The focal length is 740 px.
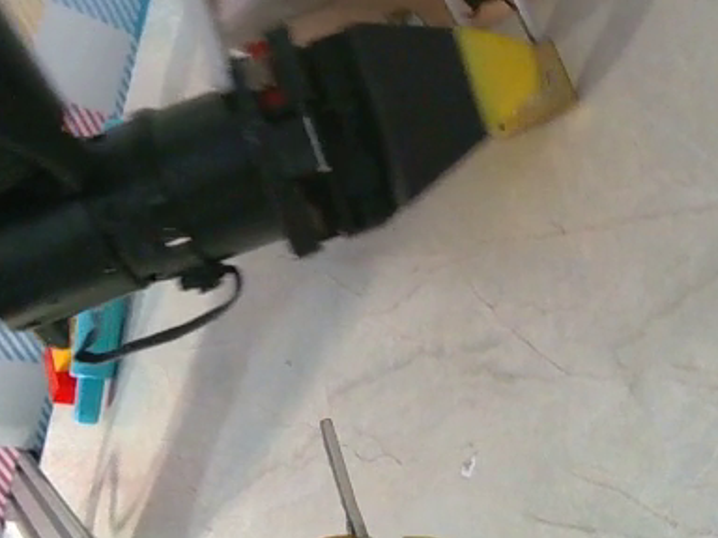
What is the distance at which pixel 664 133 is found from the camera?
236mm

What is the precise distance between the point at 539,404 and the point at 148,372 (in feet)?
1.119

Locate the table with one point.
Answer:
(715,322)

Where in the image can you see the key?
[344,486]

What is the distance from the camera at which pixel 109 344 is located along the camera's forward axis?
0.560 m

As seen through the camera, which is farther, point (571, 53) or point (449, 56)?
point (571, 53)

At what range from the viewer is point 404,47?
0.228 metres

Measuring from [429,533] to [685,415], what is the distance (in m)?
0.112

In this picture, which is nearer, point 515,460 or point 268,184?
point 268,184

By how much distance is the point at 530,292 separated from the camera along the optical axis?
0.868 feet

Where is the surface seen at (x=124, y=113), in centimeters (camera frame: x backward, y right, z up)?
(-69.2, -21.8, 14.4)

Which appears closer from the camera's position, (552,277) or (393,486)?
(552,277)

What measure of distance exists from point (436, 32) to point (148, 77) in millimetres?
484

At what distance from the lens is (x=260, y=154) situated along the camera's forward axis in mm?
213

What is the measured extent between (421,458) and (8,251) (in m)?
0.167

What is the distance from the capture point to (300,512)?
34.4 centimetres

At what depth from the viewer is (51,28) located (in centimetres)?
72.0

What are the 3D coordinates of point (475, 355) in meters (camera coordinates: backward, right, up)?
(-0.278, 0.045, -0.033)

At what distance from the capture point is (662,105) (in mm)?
238
